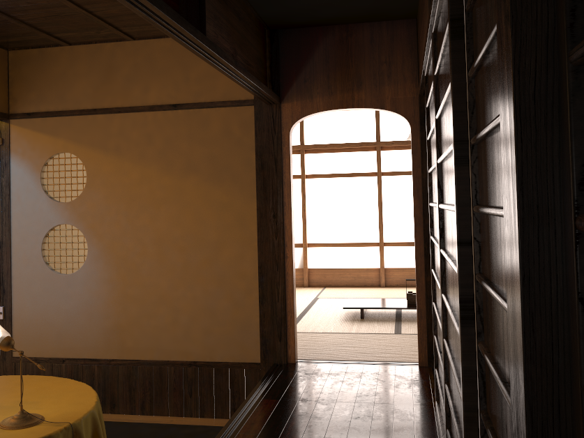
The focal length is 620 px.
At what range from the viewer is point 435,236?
137 inches

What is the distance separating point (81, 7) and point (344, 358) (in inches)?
128

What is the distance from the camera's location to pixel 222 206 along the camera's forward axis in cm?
487

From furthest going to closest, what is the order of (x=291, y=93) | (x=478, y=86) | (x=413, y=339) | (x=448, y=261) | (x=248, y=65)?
(x=413, y=339)
(x=291, y=93)
(x=248, y=65)
(x=448, y=261)
(x=478, y=86)

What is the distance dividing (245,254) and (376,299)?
2623 mm

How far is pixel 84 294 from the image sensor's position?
5105 mm

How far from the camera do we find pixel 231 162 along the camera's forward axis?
4.85 metres

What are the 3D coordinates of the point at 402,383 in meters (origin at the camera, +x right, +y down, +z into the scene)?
(0.74, 1.10, 4.24)

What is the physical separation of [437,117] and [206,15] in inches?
56.1

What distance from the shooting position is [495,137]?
141 cm

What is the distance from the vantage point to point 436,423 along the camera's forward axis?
3481mm

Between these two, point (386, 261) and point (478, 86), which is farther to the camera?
point (386, 261)

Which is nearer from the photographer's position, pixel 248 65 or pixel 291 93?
pixel 248 65

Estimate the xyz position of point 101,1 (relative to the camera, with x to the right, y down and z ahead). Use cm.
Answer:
(-126, -145, 401)

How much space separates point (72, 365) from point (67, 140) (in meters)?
1.85

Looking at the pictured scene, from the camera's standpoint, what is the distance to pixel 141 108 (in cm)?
496

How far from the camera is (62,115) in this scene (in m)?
5.09

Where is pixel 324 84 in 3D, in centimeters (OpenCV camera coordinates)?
(25, -104, 470)

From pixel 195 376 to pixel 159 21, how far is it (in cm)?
320

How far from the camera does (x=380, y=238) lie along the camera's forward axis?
28.9 feet

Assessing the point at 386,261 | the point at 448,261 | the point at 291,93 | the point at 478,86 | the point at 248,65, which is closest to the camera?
the point at 478,86

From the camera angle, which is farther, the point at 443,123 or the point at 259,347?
the point at 259,347

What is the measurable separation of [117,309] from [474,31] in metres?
4.05
